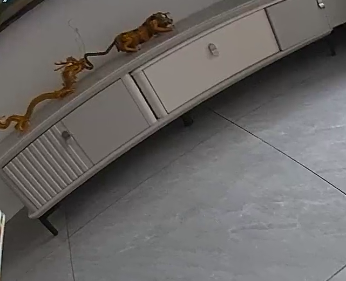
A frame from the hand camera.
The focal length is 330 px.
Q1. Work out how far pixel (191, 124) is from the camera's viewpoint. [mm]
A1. Roughly 1464 mm from the viewpoint.

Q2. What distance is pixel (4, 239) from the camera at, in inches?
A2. Pixel (4, 239) sits about 59.2 in away.

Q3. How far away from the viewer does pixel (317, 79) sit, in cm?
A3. The depth is 131.1 cm.

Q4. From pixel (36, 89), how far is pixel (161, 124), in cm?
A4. roughly 57.5 cm

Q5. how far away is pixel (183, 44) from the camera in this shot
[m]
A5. Looks like 1.239 m.

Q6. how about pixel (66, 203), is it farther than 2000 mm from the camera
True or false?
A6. False.

